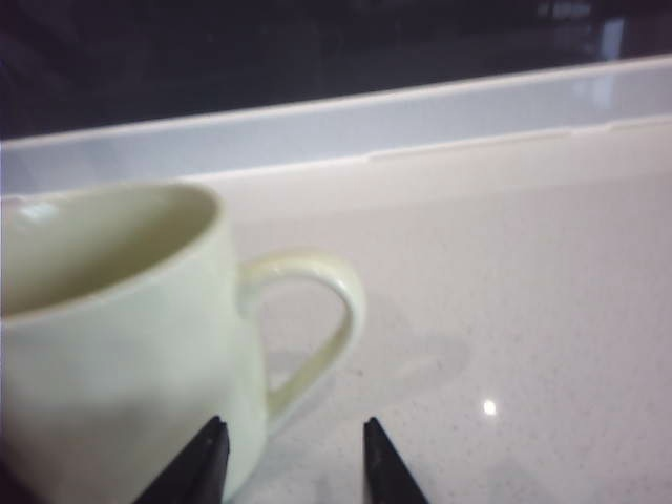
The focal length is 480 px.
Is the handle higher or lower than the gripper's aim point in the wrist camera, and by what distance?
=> 0.5 cm up
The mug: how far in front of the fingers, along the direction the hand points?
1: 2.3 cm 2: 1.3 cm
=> 1
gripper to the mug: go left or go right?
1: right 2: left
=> 2
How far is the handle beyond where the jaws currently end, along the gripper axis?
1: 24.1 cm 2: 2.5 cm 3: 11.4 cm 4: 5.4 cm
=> 4
